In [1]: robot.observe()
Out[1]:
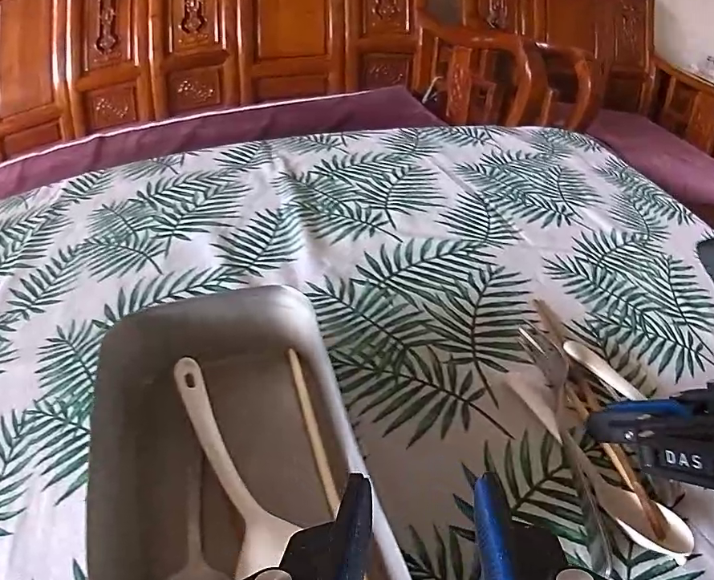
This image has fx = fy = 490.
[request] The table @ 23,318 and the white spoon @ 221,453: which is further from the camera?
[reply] Looks like the table.
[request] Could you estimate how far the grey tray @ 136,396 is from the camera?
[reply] 26.7 centimeters or so.
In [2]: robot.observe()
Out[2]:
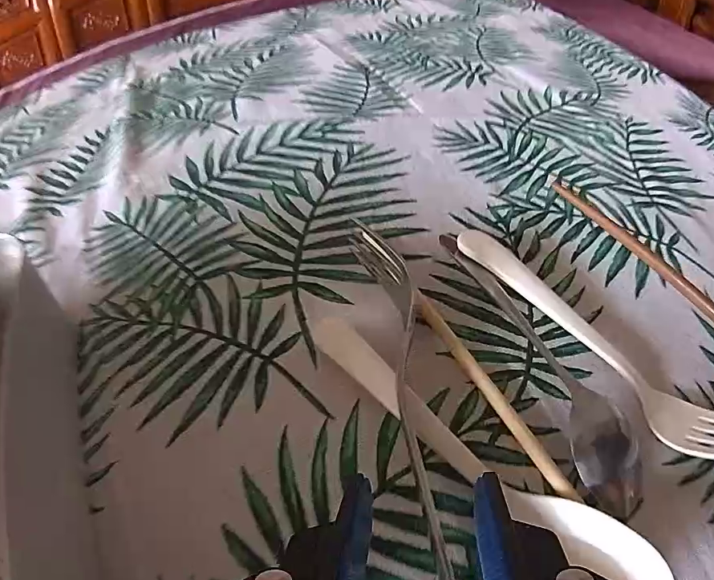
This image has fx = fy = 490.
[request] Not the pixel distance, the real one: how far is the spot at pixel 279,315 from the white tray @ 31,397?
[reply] Roughly 10.2 centimeters.
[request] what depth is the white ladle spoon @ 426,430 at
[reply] The camera is 15.7 centimeters from the white ladle spoon @ 426,430.
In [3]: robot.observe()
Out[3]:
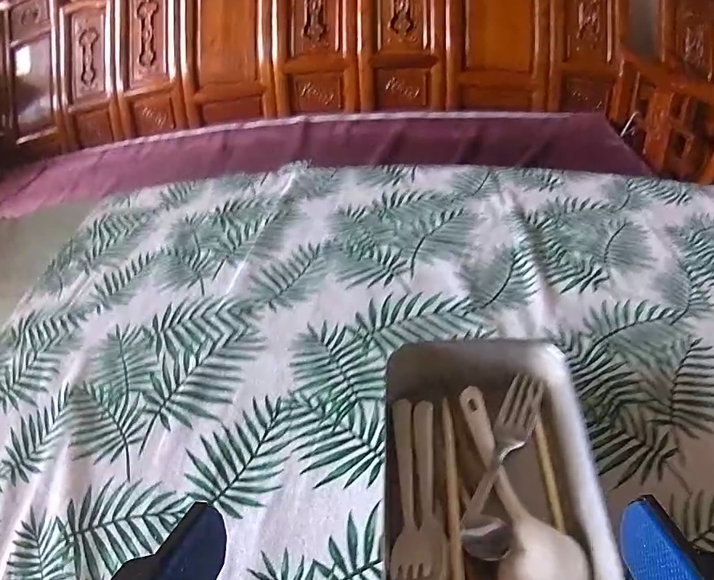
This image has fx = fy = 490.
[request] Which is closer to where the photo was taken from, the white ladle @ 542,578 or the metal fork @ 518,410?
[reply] Looks like the white ladle.
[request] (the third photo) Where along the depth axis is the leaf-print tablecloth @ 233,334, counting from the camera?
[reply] Roughly 43.2 centimeters.
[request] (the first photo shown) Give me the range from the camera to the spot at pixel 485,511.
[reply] Its depth is about 9.9 centimeters.
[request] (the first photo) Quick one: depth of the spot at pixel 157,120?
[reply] 112.1 centimeters, roughly.
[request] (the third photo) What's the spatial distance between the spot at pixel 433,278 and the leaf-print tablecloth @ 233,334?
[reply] Somewhere around 19.3 centimeters.
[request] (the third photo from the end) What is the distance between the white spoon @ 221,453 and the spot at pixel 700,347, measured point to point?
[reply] It comes to 35.8 centimeters.
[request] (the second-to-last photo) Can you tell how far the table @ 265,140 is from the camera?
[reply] Somewhere near 29.4 centimeters.
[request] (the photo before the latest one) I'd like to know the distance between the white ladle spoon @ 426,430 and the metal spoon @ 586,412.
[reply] I get 6.0 centimeters.
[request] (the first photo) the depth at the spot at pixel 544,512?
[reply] Close to 22.1 centimeters.
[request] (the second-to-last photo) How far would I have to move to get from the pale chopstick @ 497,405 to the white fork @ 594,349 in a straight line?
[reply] Around 4.7 centimeters, point to point.
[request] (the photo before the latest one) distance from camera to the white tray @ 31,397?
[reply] I'd estimate 13.5 centimeters.
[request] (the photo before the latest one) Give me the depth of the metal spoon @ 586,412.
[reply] I'd say 15.9 centimeters.
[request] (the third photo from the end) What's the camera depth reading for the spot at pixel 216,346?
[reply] Approximately 29.0 centimeters.
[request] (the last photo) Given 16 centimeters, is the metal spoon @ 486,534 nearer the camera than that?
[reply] No.
